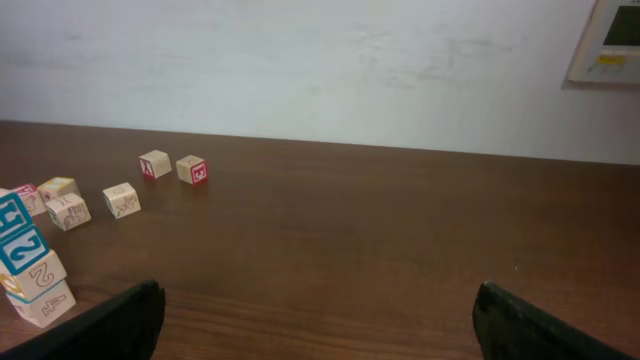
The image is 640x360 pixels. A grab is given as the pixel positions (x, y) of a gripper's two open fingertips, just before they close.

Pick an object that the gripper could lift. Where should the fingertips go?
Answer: [[48, 229], [93, 209]]

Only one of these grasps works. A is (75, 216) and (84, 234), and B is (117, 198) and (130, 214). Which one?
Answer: B

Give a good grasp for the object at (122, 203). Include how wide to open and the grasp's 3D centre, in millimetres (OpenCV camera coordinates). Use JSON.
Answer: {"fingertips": [[100, 224], [148, 192]], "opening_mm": 76, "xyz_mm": [-243, 36, 412]}

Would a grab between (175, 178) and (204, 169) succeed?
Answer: Yes

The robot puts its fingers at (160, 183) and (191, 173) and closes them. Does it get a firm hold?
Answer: No

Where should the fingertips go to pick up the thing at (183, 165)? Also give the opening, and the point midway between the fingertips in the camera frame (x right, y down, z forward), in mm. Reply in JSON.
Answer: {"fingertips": [[171, 178], [214, 171]], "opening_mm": 62, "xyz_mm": [-187, -5, 490]}

